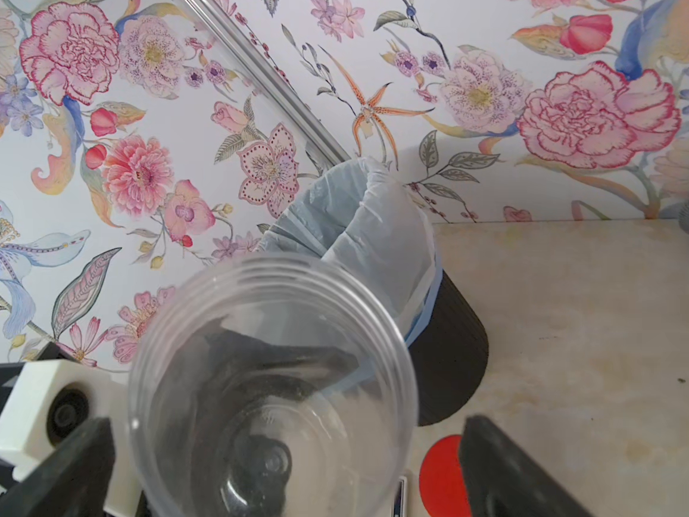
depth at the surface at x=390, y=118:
66 cm
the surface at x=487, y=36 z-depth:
46 cm
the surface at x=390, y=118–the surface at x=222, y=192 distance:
33 cm
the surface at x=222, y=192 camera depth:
73 cm
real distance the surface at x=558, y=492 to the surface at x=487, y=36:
48 cm
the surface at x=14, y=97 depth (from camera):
54 cm
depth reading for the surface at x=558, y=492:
8 cm
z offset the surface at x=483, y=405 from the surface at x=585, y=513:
45 cm
